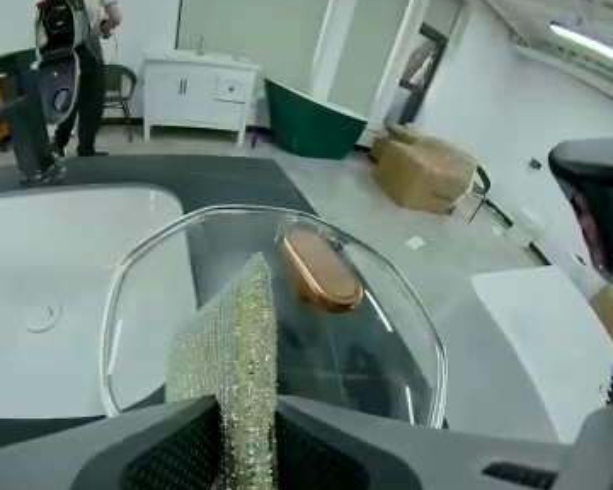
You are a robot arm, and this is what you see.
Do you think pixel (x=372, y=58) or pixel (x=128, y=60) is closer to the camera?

Pixel (x=128, y=60)

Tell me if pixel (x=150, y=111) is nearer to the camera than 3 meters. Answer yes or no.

Yes

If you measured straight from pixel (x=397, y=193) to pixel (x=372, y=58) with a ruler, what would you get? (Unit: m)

1.90 meters

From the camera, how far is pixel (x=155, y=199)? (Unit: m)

0.29 meters

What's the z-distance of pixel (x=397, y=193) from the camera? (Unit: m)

2.68 meters

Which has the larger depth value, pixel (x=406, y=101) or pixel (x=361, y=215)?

Pixel (x=406, y=101)

